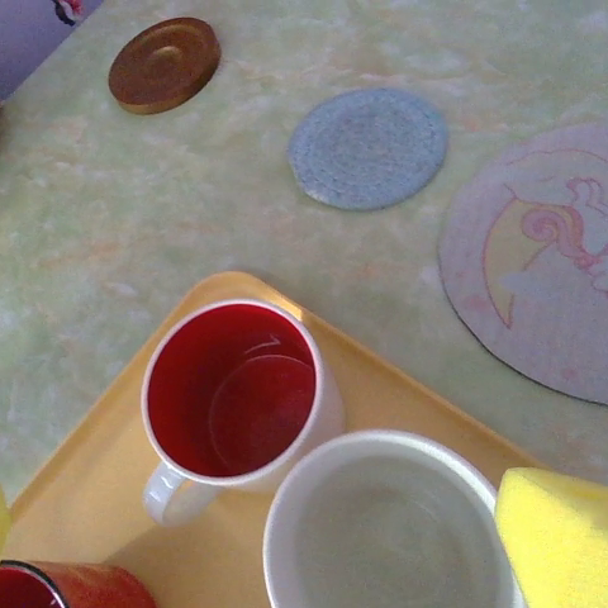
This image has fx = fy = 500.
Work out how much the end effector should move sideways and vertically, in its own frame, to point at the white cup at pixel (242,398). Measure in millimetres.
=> left by 1 mm and down by 100 mm
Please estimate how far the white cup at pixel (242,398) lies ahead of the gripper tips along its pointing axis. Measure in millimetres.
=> 172 mm
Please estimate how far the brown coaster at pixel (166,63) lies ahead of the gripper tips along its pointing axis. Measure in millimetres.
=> 434 mm
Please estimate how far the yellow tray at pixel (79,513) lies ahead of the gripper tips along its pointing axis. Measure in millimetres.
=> 151 mm
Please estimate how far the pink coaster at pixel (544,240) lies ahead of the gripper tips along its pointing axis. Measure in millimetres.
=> 204 mm
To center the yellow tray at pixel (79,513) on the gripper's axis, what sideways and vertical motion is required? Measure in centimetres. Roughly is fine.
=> left by 10 cm and down by 17 cm
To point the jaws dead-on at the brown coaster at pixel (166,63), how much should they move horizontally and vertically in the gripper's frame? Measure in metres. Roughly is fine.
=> left by 0.07 m and up by 0.08 m
